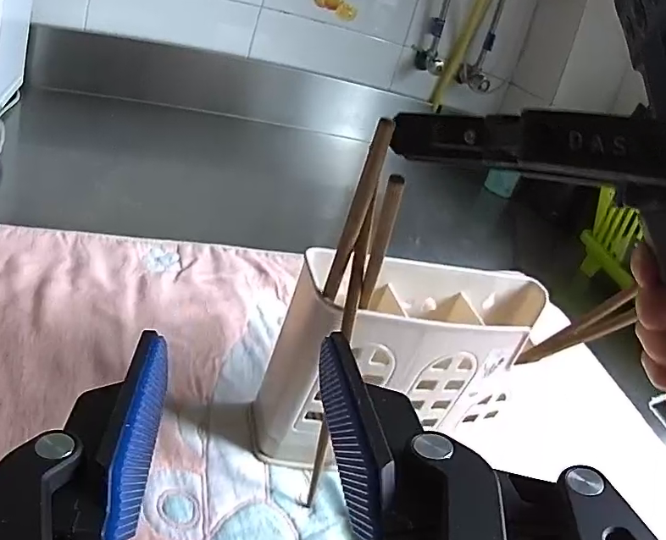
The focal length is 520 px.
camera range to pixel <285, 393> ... 0.323 m.
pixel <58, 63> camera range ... 0.818 m.
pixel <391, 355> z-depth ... 0.303 m.
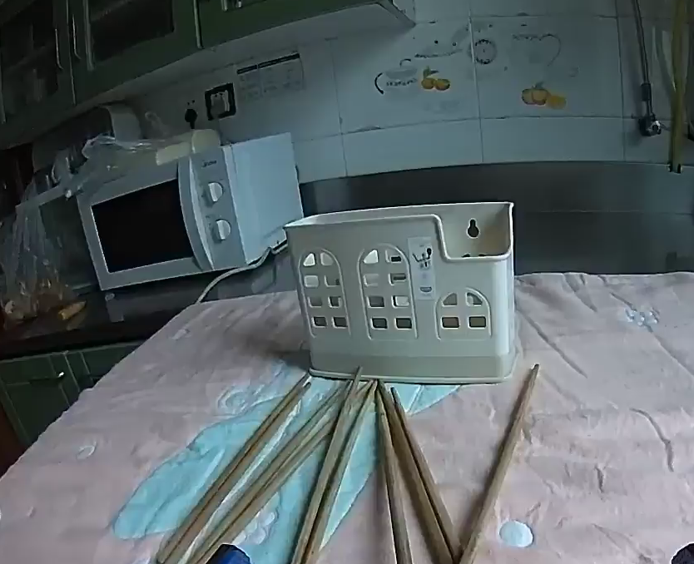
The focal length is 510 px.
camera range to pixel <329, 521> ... 0.295 m.
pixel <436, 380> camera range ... 0.430 m.
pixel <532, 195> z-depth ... 1.126 m.
